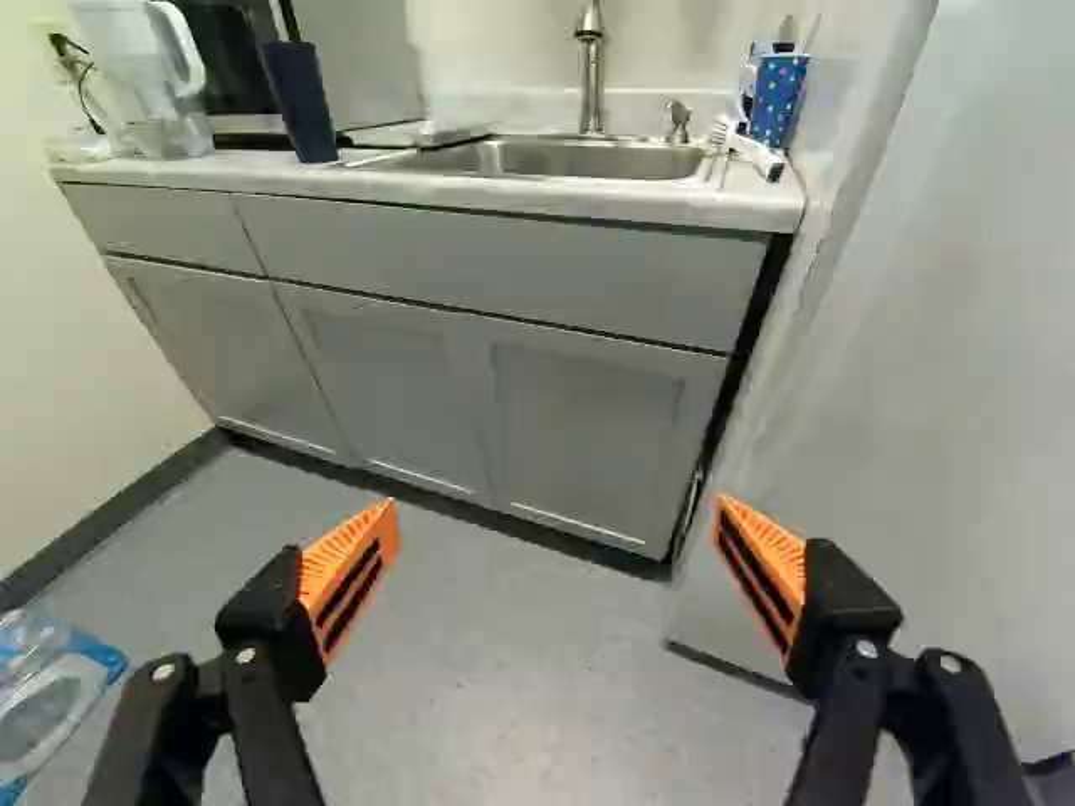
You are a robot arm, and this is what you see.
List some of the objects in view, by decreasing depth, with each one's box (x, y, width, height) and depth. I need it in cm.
1. gray cabinet: [106, 259, 237, 201], 98.3 cm
2. stainless steel sink: [358, 136, 349, 45], 93.0 cm
3. gray cabinet: [277, 284, 212, 220], 87.2 cm
4. black microwave: [171, 0, 254, 136], 83.8 cm
5. metal faucet: [574, 0, 31, 136], 79.9 cm
6. gray cabinet: [62, 185, 202, 90], 76.7 cm
7. gray cabinet: [477, 319, 249, 238], 75.8 cm
8. blue polka dot cup: [747, 54, 63, 95], 67.7 cm
9. white scrub brush: [707, 114, 79, 69], 65.3 cm
10. dark blue cup: [262, 42, 77, 121], 59.8 cm
11. gray cabinet: [233, 195, 536, 158], 53.9 cm

